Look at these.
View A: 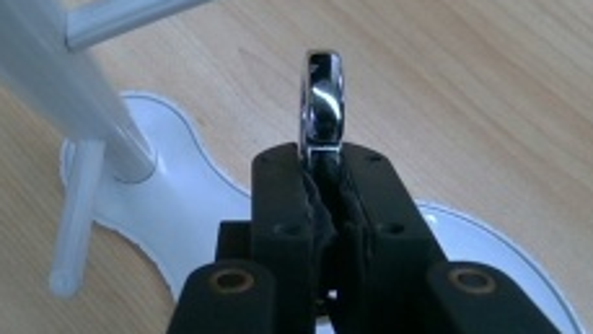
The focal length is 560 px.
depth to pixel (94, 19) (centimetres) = 10.3
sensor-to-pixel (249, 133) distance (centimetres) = 24.9
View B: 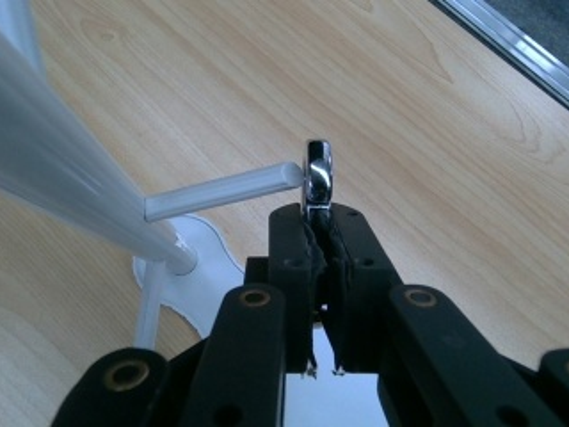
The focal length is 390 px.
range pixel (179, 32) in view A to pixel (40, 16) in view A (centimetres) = 16.3
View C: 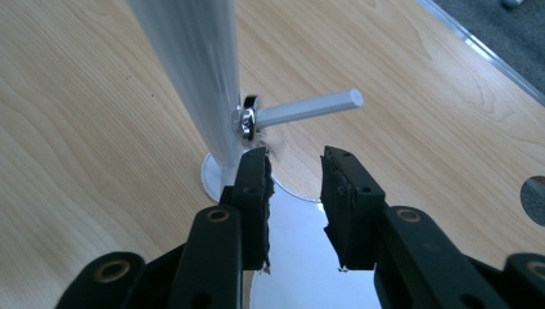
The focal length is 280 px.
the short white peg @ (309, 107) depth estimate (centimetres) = 10.9
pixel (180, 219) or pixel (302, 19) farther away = pixel (302, 19)
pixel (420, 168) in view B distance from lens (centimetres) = 27.9
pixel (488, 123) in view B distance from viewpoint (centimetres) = 29.1
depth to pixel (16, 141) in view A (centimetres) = 23.9
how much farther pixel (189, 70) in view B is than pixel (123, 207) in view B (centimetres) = 18.0
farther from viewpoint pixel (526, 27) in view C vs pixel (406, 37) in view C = pixel (526, 27) in view C
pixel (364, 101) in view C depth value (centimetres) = 28.2
